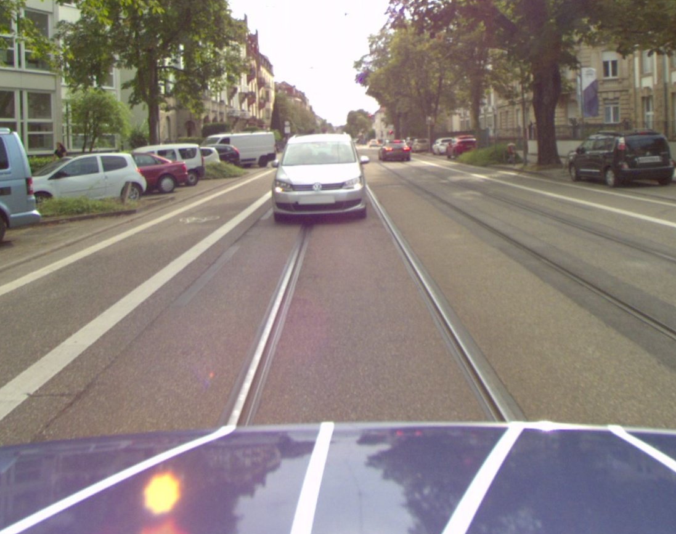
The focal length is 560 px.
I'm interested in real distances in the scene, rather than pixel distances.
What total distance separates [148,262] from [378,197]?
8.56 meters

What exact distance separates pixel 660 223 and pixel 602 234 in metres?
1.88

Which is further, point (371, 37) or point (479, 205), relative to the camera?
point (371, 37)

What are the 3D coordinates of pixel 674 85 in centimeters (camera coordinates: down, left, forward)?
(-1013, -1886, 3030)

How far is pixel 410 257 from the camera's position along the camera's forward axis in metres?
7.97

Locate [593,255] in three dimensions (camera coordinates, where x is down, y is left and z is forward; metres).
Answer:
(-0.20, -3.42, 7.74)

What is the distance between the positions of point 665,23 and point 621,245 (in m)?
13.5

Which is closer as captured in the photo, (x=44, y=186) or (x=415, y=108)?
(x=44, y=186)

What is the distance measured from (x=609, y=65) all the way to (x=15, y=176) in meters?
52.2

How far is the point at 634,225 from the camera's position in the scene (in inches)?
395

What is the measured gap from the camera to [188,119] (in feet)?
146

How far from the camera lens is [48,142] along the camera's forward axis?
84.0 ft

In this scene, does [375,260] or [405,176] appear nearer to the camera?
[375,260]

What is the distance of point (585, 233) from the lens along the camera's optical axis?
9.35 meters

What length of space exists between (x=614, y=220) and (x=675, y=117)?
25386 mm

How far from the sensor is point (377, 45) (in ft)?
215

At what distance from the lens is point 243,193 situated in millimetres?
18376

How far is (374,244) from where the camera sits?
29.4 ft

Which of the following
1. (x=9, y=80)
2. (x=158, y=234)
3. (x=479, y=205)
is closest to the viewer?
(x=158, y=234)

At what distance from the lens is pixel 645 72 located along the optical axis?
109 ft

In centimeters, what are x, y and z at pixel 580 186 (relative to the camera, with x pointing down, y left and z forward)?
(-262, -776, 1798)

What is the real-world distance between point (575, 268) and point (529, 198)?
7768mm

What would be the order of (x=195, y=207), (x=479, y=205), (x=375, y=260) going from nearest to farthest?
1. (x=375, y=260)
2. (x=479, y=205)
3. (x=195, y=207)
